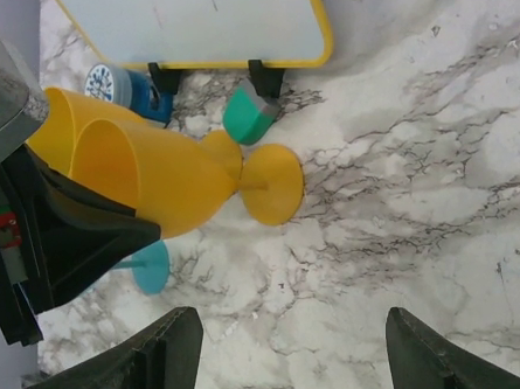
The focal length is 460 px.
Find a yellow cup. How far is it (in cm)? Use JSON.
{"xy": [156, 171], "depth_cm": 28.1}
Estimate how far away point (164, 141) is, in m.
0.294
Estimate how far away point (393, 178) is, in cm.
35.7
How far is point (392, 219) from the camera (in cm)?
35.8
